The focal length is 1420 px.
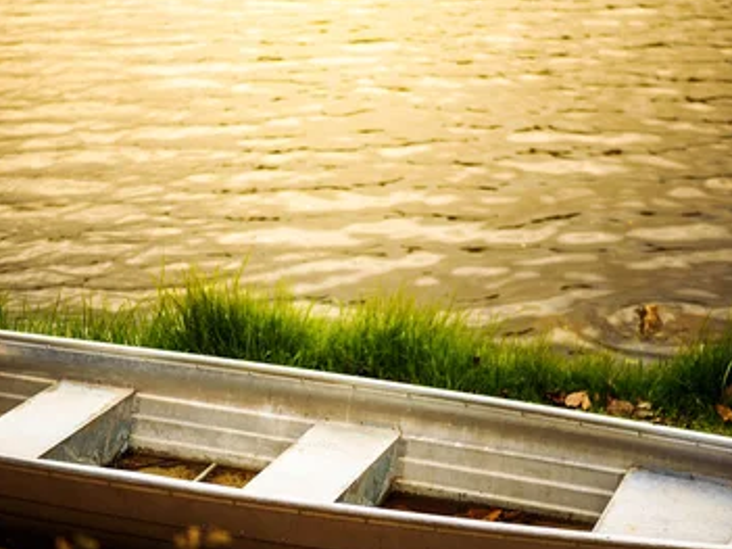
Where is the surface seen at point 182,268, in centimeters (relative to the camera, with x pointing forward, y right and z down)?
(1292, -167, -6)

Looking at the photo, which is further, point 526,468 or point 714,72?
point 714,72

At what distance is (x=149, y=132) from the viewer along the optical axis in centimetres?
1668

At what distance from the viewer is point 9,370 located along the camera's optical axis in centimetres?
811

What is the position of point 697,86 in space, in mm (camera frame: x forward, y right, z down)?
(18178, 4204, -2380)

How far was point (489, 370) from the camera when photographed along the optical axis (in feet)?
30.2

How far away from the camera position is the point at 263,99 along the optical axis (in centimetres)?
1803

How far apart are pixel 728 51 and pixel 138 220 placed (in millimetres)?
9326

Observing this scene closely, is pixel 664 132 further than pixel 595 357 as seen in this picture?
Yes

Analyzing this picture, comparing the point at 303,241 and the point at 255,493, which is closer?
the point at 255,493

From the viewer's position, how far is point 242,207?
47.7 ft

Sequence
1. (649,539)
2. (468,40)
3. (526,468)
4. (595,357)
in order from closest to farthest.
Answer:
(649,539) → (526,468) → (595,357) → (468,40)

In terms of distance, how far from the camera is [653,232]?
13826 millimetres

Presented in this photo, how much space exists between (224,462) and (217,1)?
1577cm

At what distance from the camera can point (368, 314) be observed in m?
9.55

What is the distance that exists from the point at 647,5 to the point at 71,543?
56.1 feet

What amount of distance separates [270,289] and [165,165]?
148 inches

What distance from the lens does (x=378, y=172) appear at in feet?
51.1

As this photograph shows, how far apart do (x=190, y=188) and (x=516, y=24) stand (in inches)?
300

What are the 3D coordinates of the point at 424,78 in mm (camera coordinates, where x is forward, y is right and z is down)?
(18627, 761, -2559)

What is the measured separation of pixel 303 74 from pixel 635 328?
8.59 metres

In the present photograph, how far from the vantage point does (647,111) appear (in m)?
17.2

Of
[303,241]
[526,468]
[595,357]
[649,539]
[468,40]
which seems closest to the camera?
[649,539]
